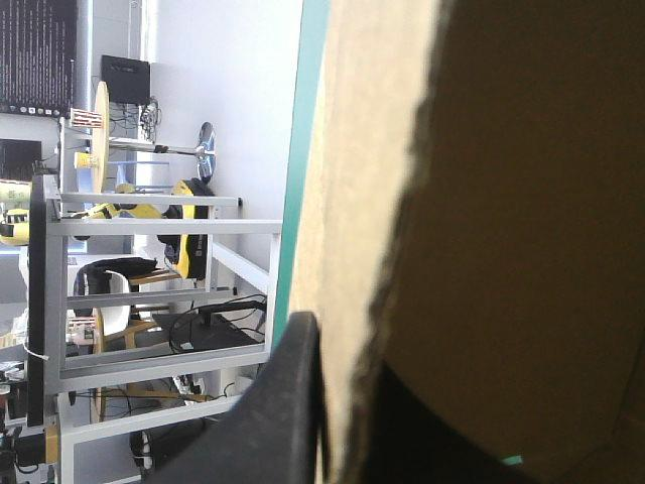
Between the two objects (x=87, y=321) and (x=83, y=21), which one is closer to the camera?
(x=87, y=321)

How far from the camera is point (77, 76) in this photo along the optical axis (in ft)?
16.988

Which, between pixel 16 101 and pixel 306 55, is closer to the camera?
pixel 306 55

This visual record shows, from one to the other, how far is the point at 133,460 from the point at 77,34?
4.380 m

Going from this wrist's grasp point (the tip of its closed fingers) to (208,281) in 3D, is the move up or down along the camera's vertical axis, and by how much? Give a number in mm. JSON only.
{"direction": "down", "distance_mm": 419}

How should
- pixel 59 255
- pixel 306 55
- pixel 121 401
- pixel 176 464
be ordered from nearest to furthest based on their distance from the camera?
1. pixel 176 464
2. pixel 306 55
3. pixel 59 255
4. pixel 121 401

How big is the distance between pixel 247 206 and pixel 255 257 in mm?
378

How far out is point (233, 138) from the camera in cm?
333.6

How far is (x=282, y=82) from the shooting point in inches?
104.35

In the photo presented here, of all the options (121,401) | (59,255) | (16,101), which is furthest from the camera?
(16,101)

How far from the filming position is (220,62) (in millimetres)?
3559

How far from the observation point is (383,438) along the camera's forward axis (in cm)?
6.8

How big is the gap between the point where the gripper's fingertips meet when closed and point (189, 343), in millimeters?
2541

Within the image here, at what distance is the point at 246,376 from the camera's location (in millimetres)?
2663

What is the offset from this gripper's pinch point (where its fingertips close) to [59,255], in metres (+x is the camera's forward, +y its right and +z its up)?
(1.687, -0.932, -0.107)

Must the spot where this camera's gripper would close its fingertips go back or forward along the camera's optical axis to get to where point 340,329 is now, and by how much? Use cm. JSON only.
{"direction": "back", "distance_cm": 3.0}

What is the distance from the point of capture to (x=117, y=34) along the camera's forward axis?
5.305 metres

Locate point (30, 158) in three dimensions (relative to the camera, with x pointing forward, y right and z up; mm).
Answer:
(4936, -2825, 572)

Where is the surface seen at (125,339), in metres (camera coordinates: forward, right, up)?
(3.333, -1.285, -0.813)

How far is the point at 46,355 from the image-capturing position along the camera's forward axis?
5.700 ft

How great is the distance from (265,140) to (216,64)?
1115mm

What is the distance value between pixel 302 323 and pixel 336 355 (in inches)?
0.72

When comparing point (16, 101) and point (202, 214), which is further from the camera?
point (16, 101)

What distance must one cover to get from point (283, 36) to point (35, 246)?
5.307 ft

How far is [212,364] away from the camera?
7.458 ft

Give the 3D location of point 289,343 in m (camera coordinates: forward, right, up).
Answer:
(0.098, -0.006, -0.025)

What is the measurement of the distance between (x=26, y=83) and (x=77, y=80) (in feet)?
1.493
